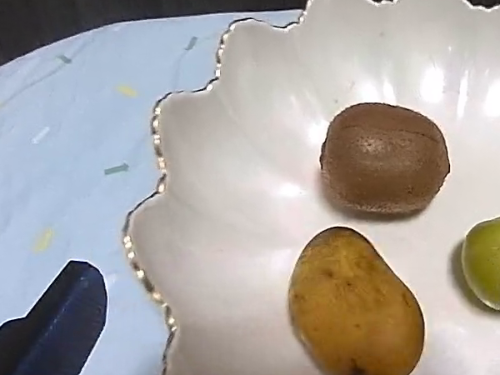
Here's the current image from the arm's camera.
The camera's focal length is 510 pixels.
Question: Is the kiwi under 2 cm across? Return a boolean.
Answer: False

Question: The kiwi: which way does the pale blue cloth @ (14, 190) have to move to get there, right or left?
Answer: Right

Question: one word, left or right: which side of the pale blue cloth @ (14, 190) is the mango on in the picture?
Answer: Right

Question: In the image, should the mango move up or down to reach the pale blue cloth @ (14, 190)?
Answer: Up

